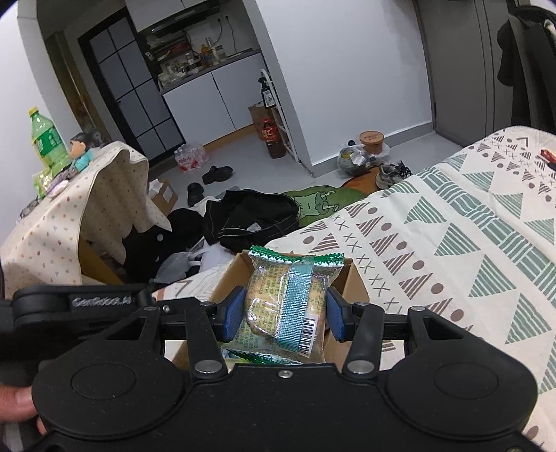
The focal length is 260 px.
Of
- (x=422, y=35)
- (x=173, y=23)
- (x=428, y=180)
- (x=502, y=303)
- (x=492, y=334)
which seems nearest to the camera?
(x=492, y=334)

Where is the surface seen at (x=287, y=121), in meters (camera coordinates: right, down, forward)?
(0.011, -0.625, 1.421)

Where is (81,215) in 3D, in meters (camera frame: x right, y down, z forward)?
(-0.372, -0.025, 0.365)

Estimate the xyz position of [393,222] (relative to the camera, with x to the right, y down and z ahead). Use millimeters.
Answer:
(174, -11, 392)

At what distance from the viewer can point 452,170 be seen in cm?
42.8

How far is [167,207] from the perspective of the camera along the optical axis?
1633mm

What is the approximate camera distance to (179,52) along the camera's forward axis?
2.024 meters

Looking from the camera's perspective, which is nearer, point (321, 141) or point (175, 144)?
point (321, 141)

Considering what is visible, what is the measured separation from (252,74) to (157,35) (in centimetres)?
112.8

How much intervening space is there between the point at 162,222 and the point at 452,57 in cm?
163.2

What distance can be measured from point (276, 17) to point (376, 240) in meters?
1.125

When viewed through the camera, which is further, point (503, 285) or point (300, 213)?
point (300, 213)

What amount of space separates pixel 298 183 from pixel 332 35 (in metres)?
0.838

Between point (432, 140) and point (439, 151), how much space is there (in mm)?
141

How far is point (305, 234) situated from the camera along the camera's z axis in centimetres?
43.4

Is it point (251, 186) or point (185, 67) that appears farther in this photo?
point (185, 67)

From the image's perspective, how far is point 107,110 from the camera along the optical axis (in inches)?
84.61

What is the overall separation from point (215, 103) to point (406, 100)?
1.623 meters

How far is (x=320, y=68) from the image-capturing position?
3.611ft

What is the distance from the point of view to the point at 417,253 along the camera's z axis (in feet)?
1.095

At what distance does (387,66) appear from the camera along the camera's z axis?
1.151m

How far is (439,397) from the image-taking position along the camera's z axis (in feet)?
0.130

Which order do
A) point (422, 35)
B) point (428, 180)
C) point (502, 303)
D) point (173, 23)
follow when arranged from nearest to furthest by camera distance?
point (502, 303) → point (428, 180) → point (422, 35) → point (173, 23)
